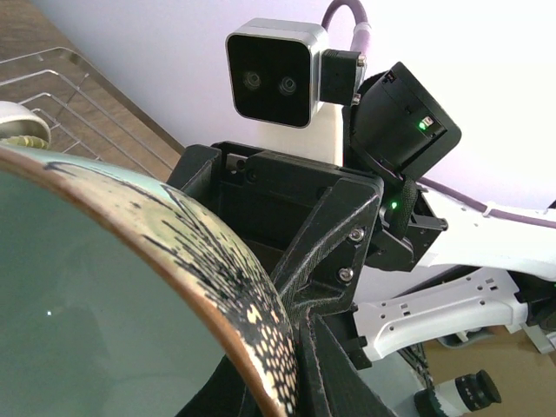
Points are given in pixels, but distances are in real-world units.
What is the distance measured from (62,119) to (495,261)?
1.860 feet

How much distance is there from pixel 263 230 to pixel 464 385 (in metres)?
0.779

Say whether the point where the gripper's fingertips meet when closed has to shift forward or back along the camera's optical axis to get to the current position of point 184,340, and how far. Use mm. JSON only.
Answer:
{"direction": "forward", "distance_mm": 25}

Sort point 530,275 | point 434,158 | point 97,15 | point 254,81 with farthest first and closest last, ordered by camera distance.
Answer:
point 97,15 > point 530,275 > point 434,158 > point 254,81

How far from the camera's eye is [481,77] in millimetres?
575

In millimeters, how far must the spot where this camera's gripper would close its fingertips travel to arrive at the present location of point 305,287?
64

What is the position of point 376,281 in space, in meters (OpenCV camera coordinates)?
(0.228, 0.169, 0.814)

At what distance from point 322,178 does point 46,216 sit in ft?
0.378

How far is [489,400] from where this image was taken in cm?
71.1

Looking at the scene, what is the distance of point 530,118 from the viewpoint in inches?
23.45

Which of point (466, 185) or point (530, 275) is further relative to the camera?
point (466, 185)

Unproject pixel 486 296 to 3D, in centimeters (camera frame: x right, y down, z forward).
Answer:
(24.2, 10.1, 39.7)

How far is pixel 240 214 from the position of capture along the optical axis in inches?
7.75

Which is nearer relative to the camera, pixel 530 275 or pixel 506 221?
pixel 506 221

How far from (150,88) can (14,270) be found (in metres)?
0.642

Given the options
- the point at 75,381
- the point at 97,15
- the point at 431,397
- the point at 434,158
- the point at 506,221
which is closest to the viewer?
the point at 75,381

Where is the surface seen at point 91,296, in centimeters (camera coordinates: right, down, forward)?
(-6.8, 3.1, 12.1)

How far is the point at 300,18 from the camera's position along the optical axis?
57.2cm

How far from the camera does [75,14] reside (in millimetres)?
620

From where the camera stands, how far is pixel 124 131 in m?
0.560

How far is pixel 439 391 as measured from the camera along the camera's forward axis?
0.775 meters

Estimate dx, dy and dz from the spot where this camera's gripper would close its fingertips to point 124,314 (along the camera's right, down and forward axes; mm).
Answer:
(-58, 3, 29)

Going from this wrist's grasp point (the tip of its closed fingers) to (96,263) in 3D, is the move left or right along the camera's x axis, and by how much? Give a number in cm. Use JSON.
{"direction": "left", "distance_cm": 6.5}

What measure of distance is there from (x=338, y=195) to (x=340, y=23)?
0.511 metres

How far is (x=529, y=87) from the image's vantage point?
57.2 centimetres

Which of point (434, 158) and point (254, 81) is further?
point (434, 158)

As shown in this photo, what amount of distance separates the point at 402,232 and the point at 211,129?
514 mm
